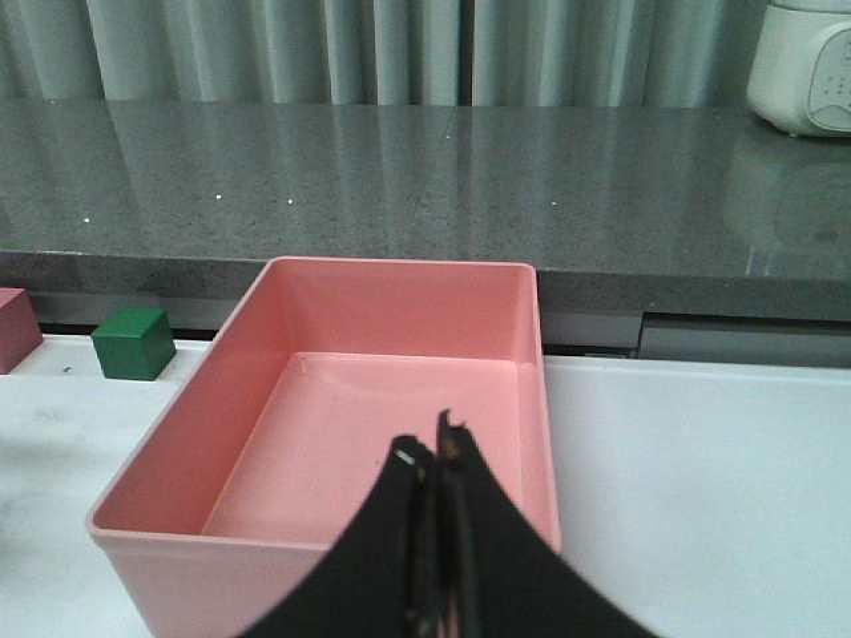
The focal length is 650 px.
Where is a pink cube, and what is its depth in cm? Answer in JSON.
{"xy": [21, 338], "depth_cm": 64.3}
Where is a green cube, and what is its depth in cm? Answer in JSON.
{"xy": [134, 346], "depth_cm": 59.1}
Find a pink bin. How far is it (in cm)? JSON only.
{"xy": [341, 355], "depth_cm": 63.3}
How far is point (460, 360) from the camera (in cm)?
62.3
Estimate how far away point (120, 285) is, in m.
0.643
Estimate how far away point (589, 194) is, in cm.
75.1
